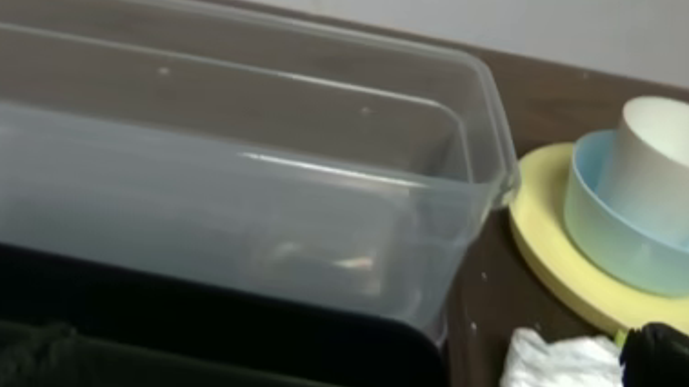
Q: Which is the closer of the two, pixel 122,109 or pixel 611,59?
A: Pixel 122,109
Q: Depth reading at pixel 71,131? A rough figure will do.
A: 23 cm
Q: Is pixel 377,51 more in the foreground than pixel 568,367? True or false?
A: False
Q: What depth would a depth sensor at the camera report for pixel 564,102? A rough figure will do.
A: 53 cm
